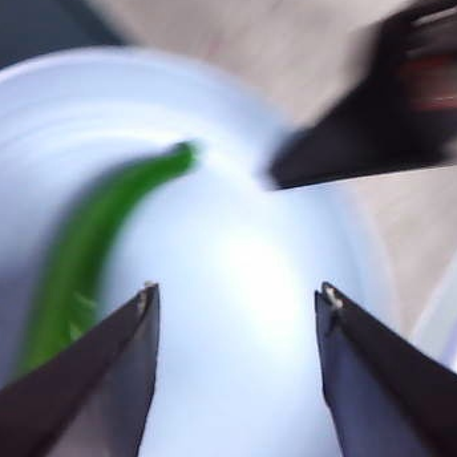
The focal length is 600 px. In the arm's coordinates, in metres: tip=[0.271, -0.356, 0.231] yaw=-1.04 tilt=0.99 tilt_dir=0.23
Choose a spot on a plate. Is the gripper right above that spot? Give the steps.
Plate: at (246, 424)
Spot straight below the gripper: (66, 451)
Offset right in the image: about 0.067 m
Offset up in the image: about 0.006 m
Image right, in the arm's axes = (cos(yaw), sin(yaw)) = (cos(-1.04), sin(-1.04)) = (0.506, -0.862)
Image up, in the arm's axes = (-sin(yaw), cos(yaw)) = (0.862, 0.506)
Move = offset right * image right + offset up * image up = 0.067 * (0.506, -0.862) + 0.006 * (0.862, 0.506) = (0.039, -0.055) m
Target = tip + move = (0.271, -0.356) + (0.039, -0.055) = (0.310, -0.411) m
Distance to move = sqrt(0.039^2 + (-0.055)^2) = 0.067 m
Lined up (within 0.02 m)? 0.067 >= 0.02, so no
